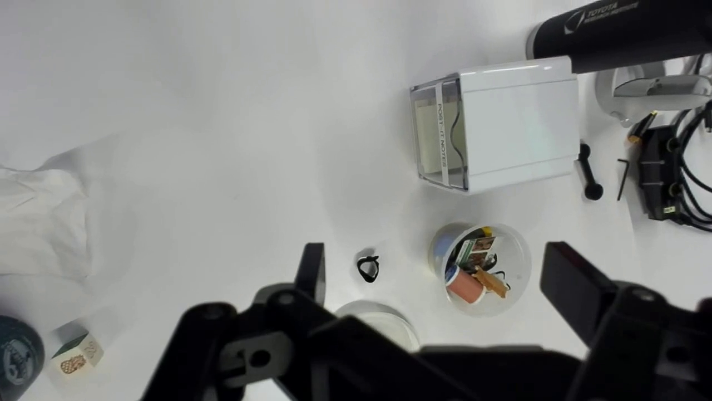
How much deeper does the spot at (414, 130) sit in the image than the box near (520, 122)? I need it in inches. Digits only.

4.8

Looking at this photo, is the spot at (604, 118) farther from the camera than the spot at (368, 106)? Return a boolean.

true

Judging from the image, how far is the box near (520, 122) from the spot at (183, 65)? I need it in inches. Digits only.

13.8

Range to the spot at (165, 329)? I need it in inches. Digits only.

18.9

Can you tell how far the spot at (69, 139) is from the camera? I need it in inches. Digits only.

16.8

